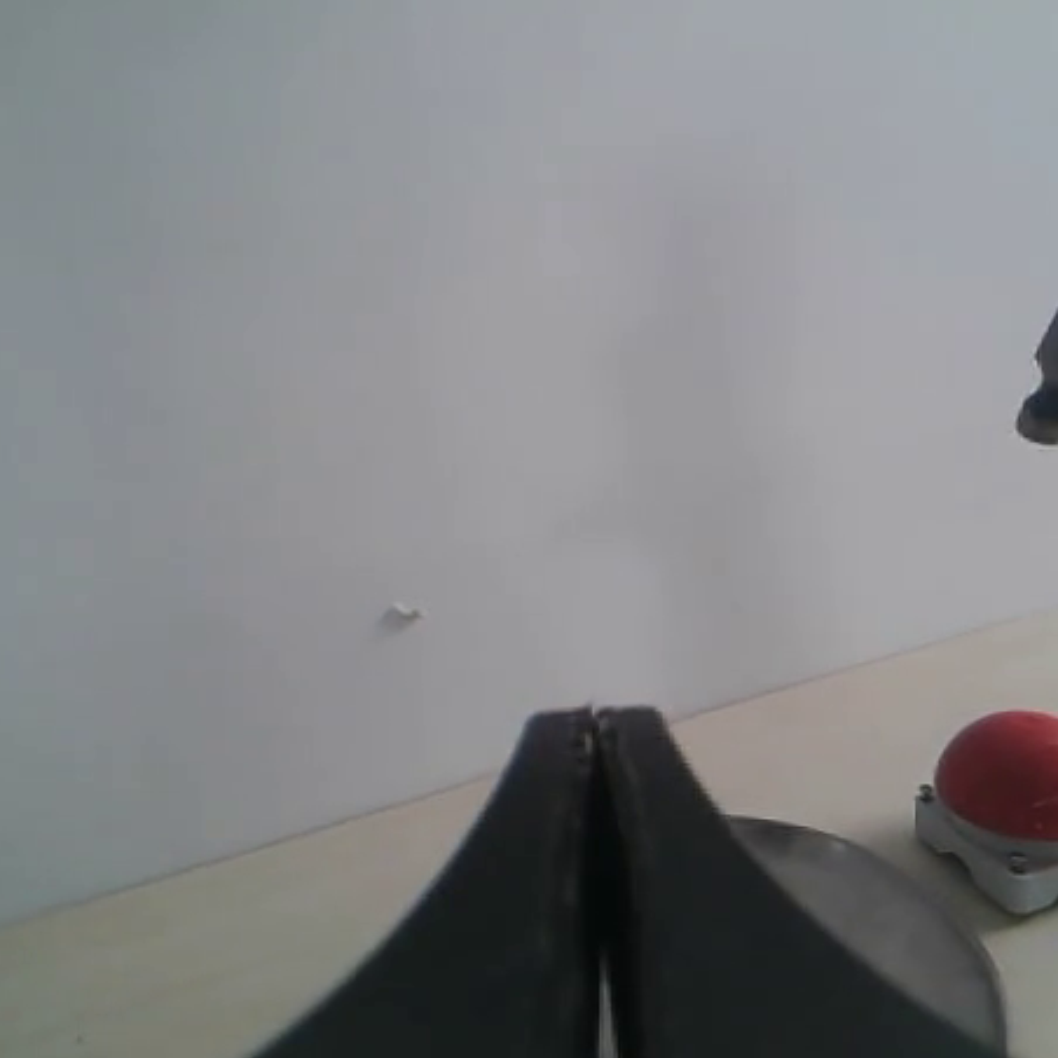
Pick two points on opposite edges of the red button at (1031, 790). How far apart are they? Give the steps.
True size ~ 6.5 cm
Edge pixels: (1031, 712), (1031, 839)
Size in the image = 839 - 712 = 127 px
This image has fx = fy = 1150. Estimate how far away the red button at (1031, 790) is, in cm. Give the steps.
Depth = focal length * true size / size in the image = 1150 * 6.5 / 127 = 58.9 cm
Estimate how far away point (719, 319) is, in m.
0.69
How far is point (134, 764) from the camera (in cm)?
64.5
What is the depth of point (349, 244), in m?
0.61
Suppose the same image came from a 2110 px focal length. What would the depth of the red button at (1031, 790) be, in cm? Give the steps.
Depth = focal length * true size / size in the image = 2110 * 6.5 / 127 = 108.0 cm
